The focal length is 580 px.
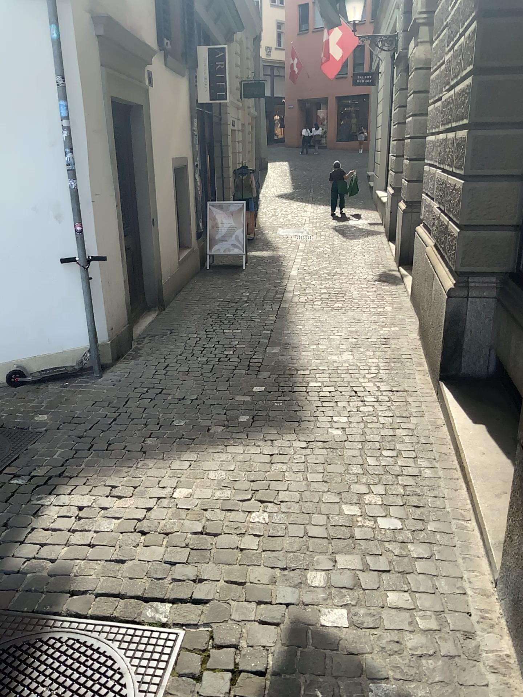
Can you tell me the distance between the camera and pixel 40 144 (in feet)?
13.8

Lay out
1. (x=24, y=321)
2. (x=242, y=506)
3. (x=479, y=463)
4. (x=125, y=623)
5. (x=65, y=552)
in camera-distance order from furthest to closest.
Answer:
(x=24, y=321)
(x=479, y=463)
(x=242, y=506)
(x=65, y=552)
(x=125, y=623)

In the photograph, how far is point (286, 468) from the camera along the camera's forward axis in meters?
3.22

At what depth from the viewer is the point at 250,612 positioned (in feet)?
6.95

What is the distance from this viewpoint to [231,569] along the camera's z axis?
7.75 feet

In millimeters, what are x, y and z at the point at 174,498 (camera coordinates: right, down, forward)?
(-432, 790, 2904)

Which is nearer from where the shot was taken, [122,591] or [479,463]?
[122,591]

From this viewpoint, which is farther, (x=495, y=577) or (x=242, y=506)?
(x=242, y=506)

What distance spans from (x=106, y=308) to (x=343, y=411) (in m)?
2.22

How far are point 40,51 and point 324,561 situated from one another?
3838 mm

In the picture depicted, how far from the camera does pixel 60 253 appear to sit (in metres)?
4.47

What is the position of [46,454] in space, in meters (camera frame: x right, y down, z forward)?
(-1.26, 0.67, 3.41)

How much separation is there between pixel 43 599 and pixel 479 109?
3648 millimetres

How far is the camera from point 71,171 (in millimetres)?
4414

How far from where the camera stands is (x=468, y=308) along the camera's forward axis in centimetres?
407

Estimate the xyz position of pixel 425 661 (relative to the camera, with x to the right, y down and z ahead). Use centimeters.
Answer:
(54, 105, 190)

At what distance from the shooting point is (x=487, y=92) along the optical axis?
12.0 feet

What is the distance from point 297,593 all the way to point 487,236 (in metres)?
2.73

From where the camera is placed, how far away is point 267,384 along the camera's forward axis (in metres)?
4.52

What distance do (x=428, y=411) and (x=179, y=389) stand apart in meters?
1.83

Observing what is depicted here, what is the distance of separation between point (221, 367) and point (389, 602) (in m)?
2.93

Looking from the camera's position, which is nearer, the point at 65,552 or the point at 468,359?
the point at 65,552

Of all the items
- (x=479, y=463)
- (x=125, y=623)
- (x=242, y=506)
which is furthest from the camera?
(x=479, y=463)
